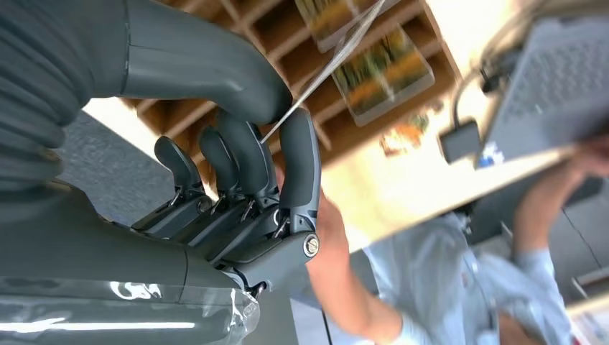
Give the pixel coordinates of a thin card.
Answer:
(342, 55)

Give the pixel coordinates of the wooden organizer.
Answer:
(301, 42)

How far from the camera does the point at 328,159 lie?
0.786 ft
